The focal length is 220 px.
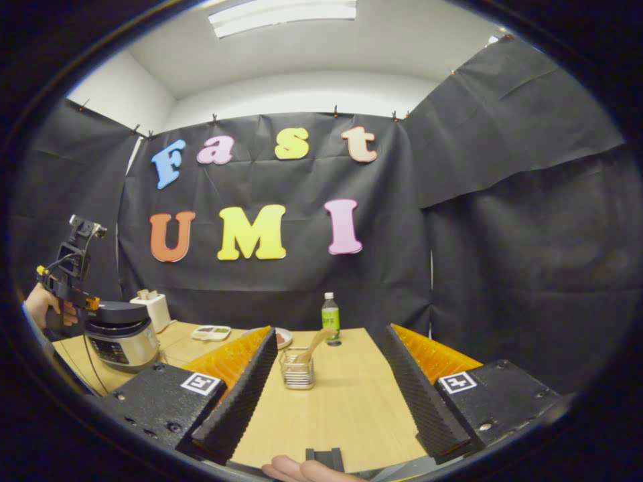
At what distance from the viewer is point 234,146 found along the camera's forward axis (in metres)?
1.088

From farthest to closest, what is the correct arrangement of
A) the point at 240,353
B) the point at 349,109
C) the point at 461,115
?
1. the point at 349,109
2. the point at 461,115
3. the point at 240,353

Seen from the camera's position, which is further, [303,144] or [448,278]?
[303,144]

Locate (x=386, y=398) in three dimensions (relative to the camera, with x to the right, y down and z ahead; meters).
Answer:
(0.135, 0.380, 0.324)

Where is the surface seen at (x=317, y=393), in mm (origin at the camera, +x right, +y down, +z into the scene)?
(-12, 393, 374)

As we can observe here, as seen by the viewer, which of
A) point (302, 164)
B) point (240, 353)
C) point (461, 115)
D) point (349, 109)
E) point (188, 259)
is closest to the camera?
point (240, 353)

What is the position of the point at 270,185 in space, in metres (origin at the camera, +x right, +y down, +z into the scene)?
(-0.271, -0.331, 1.079)

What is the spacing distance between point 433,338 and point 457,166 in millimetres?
980

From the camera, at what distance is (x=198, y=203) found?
102.5cm

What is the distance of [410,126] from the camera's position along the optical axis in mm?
1101

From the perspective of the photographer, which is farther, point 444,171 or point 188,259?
point 188,259

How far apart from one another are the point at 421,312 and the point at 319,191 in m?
0.900

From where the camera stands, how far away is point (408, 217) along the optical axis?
105.1 centimetres

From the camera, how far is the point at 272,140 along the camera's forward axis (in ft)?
3.654

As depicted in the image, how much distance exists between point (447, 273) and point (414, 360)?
97.0cm

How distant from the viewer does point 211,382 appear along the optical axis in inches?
2.43

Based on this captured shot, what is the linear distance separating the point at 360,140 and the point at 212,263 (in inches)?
44.66

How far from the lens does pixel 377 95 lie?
4.713 feet

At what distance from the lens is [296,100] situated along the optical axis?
53.92 inches

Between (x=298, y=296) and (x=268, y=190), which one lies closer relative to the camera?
(x=298, y=296)

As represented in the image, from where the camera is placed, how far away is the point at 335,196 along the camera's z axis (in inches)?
42.31

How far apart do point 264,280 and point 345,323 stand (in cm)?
46.0

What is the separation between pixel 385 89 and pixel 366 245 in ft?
5.768
